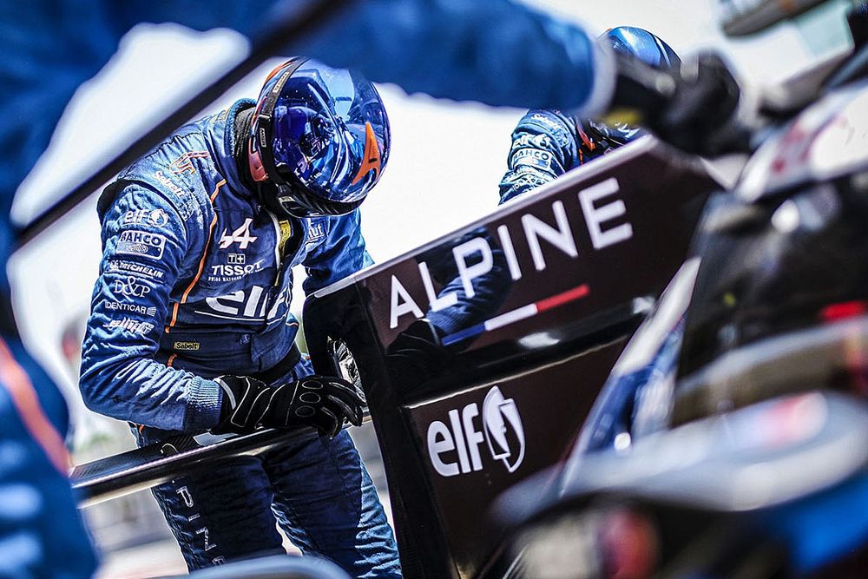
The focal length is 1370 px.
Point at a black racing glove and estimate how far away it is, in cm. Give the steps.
Position in the image: (287, 404)
Edge pixels: (223, 404), (364, 404)
Apparent size = 364 − 223 = 141 px
Real size ≈ 24.0 cm
Distance from the camera = focal length × real size / apparent size = 1370 × 24.0 / 141 = 233.2 cm
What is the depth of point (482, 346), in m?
1.992
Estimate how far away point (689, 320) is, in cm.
145.5
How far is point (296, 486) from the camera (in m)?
2.546
